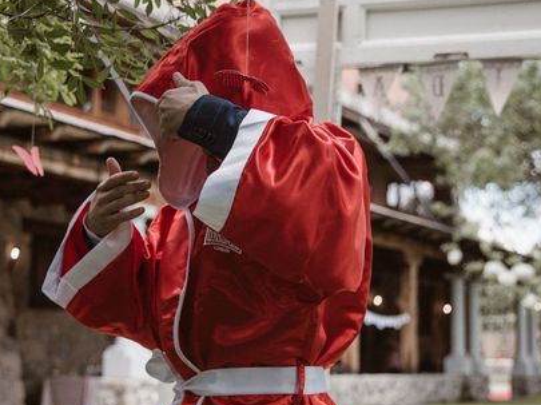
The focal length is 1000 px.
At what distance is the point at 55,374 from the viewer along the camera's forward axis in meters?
13.5

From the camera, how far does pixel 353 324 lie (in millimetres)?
2203

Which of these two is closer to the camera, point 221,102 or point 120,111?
point 221,102

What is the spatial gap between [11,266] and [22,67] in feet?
34.3

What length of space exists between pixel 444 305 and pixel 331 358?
2515 cm

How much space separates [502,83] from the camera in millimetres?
5212

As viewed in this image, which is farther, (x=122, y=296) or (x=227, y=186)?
(x=122, y=296)

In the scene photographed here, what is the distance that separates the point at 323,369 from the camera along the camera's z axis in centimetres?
218

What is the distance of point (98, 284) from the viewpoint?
223 cm

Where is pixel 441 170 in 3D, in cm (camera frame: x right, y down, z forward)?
(405, -76, 2371)

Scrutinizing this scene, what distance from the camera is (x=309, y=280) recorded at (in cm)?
185

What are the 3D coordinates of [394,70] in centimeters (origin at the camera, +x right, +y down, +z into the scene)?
(68, -72, 547)

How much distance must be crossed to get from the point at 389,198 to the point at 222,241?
21.0m

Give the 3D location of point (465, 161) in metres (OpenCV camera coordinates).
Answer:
(3.40, -0.72, 17.49)

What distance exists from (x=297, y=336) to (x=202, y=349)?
201 mm

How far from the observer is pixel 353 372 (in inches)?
735

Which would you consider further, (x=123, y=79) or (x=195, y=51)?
(x=123, y=79)

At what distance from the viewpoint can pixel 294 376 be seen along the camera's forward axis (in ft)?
6.75

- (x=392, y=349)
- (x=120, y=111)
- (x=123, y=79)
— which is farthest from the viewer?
(x=392, y=349)

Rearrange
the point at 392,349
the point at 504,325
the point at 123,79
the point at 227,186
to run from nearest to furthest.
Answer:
the point at 227,186
the point at 123,79
the point at 392,349
the point at 504,325

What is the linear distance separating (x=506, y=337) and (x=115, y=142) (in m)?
47.0

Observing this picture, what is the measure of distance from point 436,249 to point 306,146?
20396mm

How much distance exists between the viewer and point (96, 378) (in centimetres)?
1286
